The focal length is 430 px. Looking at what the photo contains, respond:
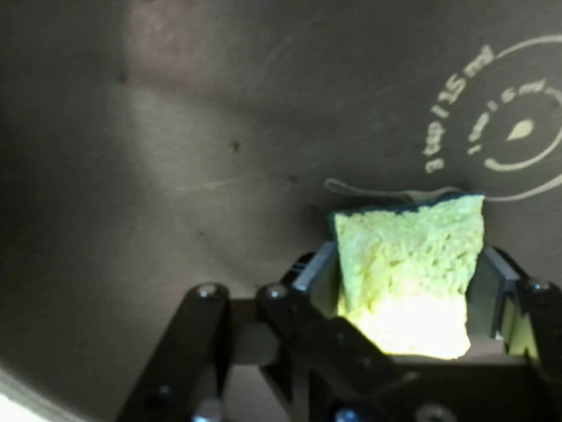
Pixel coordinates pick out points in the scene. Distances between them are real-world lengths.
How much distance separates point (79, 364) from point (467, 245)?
0.473 ft

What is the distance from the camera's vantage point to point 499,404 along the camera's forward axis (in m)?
0.078

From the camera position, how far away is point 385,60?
0.120 m

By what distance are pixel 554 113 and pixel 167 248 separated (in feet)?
0.465

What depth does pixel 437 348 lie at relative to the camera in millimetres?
148

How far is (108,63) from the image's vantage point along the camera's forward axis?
12.0 cm

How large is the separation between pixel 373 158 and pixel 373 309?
0.170ft

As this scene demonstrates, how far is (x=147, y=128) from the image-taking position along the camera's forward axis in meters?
0.133

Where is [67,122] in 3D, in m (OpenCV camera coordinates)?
(-0.062, -0.026, 0.131)

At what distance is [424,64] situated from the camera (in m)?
0.120

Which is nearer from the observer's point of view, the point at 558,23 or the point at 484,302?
the point at 558,23

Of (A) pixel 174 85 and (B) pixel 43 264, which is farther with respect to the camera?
(B) pixel 43 264

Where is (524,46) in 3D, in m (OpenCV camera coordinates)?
(0.069, -0.047, 0.117)

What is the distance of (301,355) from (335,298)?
0.057m

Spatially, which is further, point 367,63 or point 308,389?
point 367,63

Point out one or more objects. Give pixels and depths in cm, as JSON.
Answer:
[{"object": "pan floor", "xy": [188, 135], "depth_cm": 13.5}, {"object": "sponge", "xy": [416, 258], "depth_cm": 14.3}]

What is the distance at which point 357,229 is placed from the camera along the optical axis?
0.469 ft

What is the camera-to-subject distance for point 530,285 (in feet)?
0.373
